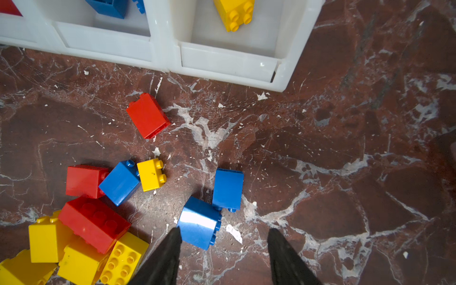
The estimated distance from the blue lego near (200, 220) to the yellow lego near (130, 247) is 9.2cm.
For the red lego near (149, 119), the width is 3.4cm.
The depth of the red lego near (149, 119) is 18.2cm.
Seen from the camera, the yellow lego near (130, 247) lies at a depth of 18.4cm.
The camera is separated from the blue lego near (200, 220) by 16.7cm.
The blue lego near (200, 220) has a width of 4.0cm.
